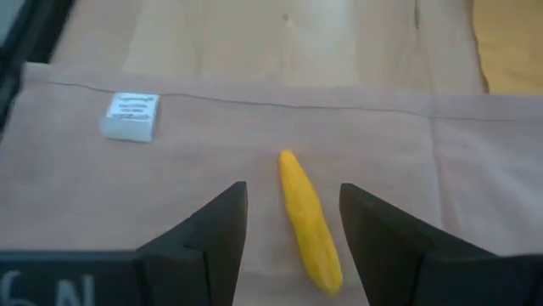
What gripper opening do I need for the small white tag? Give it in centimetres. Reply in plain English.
Width-wise, the small white tag comes in at 2.7 cm.
